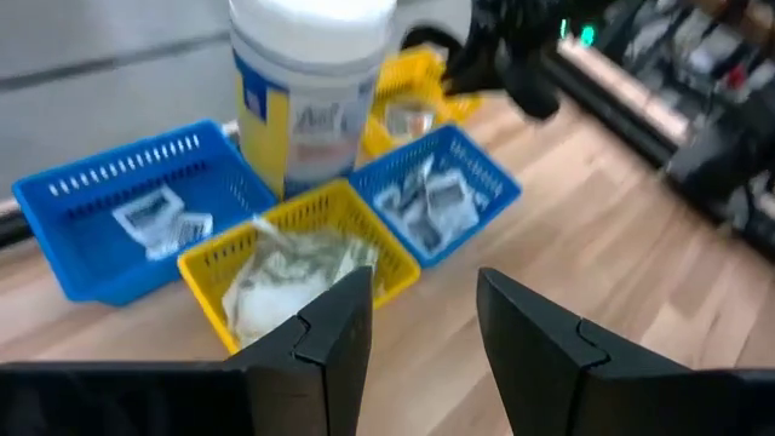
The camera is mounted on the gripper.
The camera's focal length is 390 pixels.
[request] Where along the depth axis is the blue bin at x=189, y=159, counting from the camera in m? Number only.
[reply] 0.366
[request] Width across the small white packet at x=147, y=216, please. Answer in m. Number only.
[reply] 0.051
